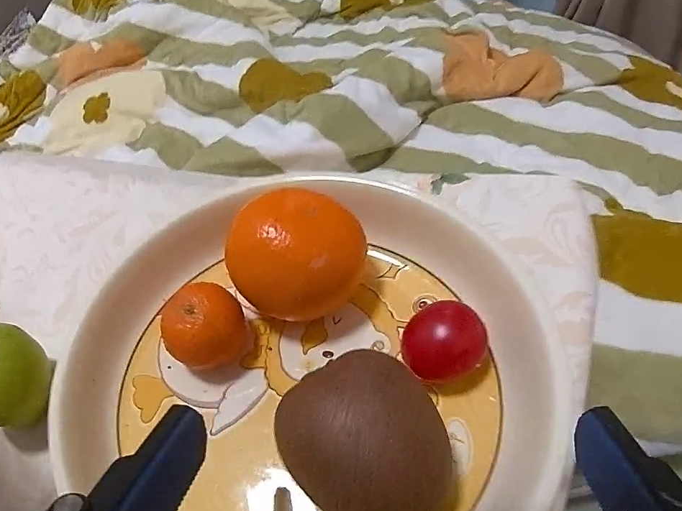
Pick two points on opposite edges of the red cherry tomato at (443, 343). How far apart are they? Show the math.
Real size ≈ 3.2 cm
Opposite edges: (418, 307), (467, 376)
Size in pixels = √((467 - 418)² + (376 - 307)²) = 85 px
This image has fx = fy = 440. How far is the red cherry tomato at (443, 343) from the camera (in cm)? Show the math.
Distance = focal length × real size / size in pixels = 440 × 3.2 / 85 = 16.6 cm
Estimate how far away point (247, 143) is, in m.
0.481
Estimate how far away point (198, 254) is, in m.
0.201
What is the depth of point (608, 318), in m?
0.333
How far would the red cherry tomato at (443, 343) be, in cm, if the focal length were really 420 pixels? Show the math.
Distance = focal length × real size / size in pixels = 420 × 3.2 / 85 = 15.8 cm
